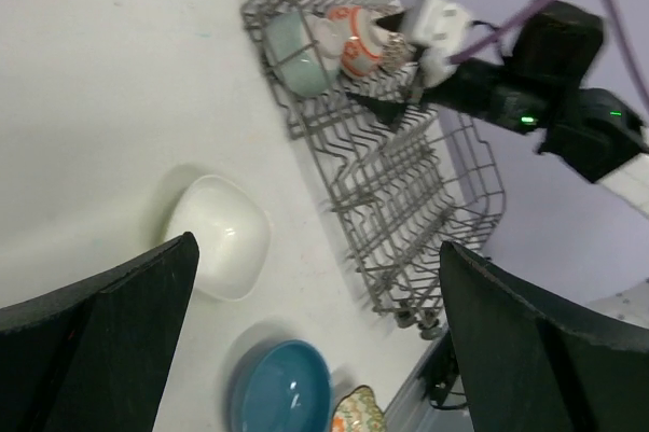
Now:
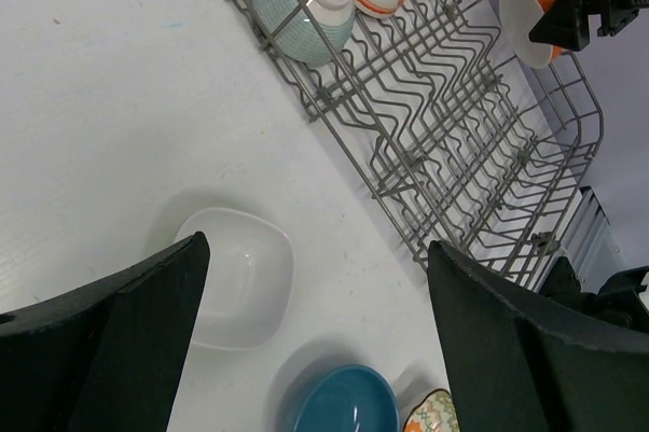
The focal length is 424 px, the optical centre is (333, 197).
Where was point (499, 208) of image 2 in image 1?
[422, 252]
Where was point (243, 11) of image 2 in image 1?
[255, 41]
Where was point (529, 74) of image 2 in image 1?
[454, 154]
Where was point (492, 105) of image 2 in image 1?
[425, 169]
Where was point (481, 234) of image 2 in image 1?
[407, 268]
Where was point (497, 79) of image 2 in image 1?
[430, 151]
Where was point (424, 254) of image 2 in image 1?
[362, 273]
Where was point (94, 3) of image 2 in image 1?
[148, 1]
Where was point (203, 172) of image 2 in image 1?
[204, 154]
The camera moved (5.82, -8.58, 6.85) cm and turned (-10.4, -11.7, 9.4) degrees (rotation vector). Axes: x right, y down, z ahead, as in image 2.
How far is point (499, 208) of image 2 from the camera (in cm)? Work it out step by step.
Same point in image 1: (422, 252)
Lens distortion: small
Without the rotation = (422, 252) rotated by (10.4, 11.7, -9.4) degrees = (519, 152)
Disparity in y = 152 - 208 = -56 px
Pixels from centre = 152 - 197 = -45 px
Depth = (focal length × move down - pixels from centre × move ahead) / disparity = (424 × (-8.58) - (-45) × 6.85) / (-56) = (-3637.92 - (-308.25)) / (-56) = -3329.67 / (-56) = 59.5 cm
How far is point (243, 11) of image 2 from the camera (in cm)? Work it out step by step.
Same point in image 1: (255, 41)
Lens distortion: small
Without the rotation = (255, 41) rotated by (10.4, 11.7, -9.4) degrees = (307, -39)
Disparity in x = 307 - 243 = 64 px
Pixels from centre = 307 - 333 = -26 px
Depth = (focal length × move right - pixels from centre × move ahead) / disparity = (424 × 5.82 - (-26) × 6.85) / 64 = (2467.68 - (-178.1)) / 64 = 2645.78 / 64 = 41.3 cm
